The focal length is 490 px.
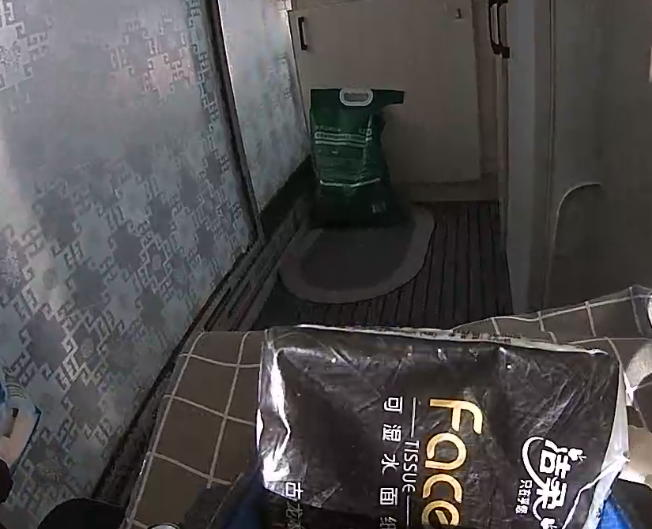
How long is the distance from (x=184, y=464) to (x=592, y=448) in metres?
0.210

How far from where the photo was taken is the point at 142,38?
0.747 metres

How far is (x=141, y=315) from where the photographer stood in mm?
780

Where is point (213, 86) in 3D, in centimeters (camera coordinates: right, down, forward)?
(-25.9, -39.0, 100.1)

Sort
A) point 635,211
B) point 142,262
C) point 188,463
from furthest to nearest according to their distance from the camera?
point 142,262 > point 635,211 > point 188,463

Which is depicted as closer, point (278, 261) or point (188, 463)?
point (188, 463)

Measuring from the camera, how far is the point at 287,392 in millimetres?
99

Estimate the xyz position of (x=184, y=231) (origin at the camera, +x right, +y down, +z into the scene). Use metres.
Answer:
(-0.278, -0.066, 0.918)

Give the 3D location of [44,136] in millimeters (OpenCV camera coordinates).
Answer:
(-391, -178, 565)

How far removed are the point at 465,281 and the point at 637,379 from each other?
91.1cm

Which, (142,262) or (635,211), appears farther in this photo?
(142,262)

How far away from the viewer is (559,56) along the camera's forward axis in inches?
17.52

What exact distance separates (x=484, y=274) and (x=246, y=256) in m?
0.576

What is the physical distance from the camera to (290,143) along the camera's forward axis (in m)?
1.533

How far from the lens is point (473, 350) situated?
0.284 feet

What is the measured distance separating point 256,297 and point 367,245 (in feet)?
1.196

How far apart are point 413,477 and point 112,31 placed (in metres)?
0.812

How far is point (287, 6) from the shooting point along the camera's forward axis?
134.4cm

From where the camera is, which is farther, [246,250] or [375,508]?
[246,250]

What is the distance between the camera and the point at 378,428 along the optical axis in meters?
0.092

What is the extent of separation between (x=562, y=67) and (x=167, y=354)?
0.765m

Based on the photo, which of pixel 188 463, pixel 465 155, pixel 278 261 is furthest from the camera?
pixel 465 155

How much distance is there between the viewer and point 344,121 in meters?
1.392
